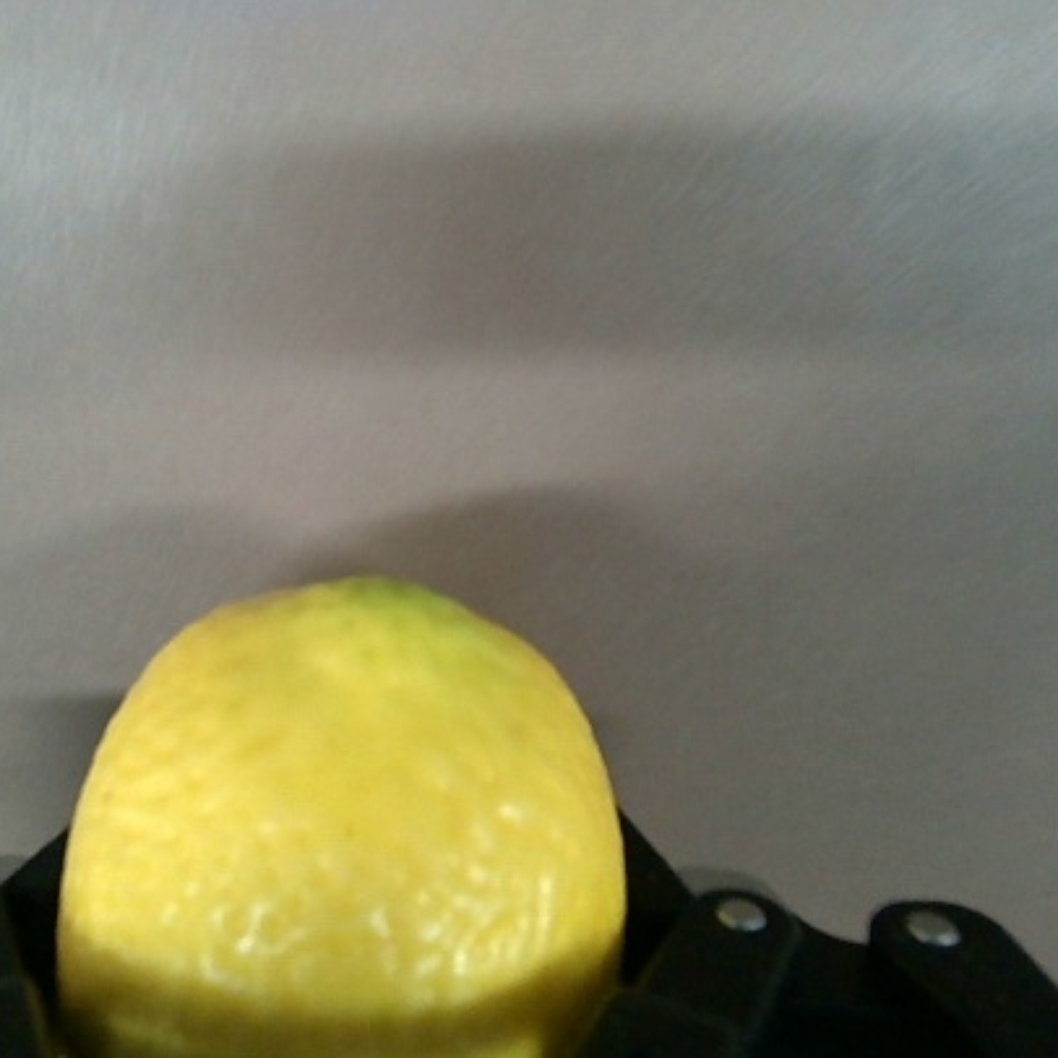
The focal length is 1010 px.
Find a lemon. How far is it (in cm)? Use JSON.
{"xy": [345, 835], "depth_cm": 10.2}
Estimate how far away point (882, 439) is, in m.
0.151
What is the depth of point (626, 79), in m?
0.139
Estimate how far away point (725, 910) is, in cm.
11.1
